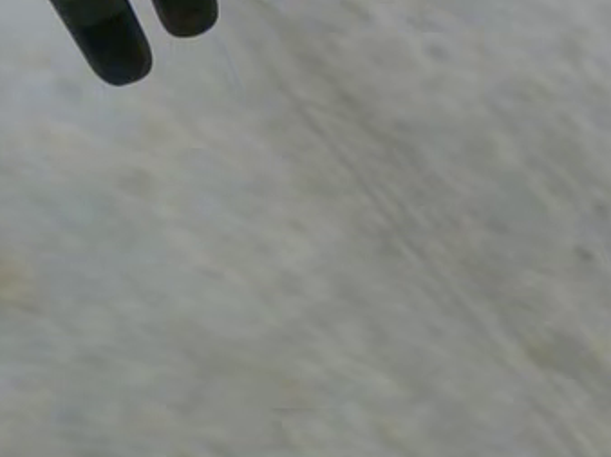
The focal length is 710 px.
lens-to-point at [28, 109] distance: 0.531m.
the point at [60, 24] depth: 0.545m.
depth order the point at [443, 6] vs the point at [161, 443] - farther: The point at [443, 6].
the point at [217, 69] distance from the point at [28, 109]: 0.135m.
the point at [217, 69] distance to camera: 0.548m.
